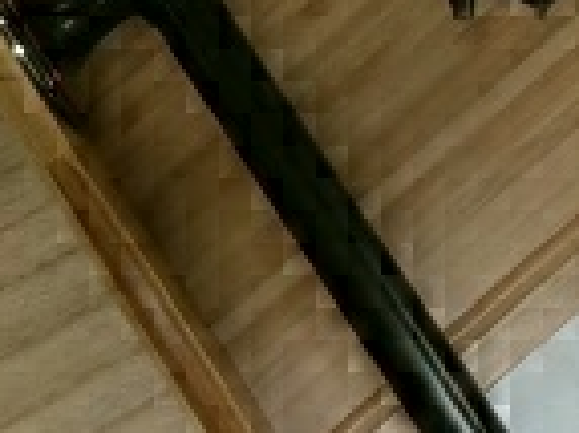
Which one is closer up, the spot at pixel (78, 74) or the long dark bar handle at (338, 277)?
long dark bar handle at (338, 277)
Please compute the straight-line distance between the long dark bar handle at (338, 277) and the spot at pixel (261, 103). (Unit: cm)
5.7
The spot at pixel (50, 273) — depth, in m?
0.426
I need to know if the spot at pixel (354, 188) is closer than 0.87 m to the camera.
yes
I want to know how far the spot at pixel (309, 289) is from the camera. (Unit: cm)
42.6
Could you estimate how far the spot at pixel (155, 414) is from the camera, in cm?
41.9
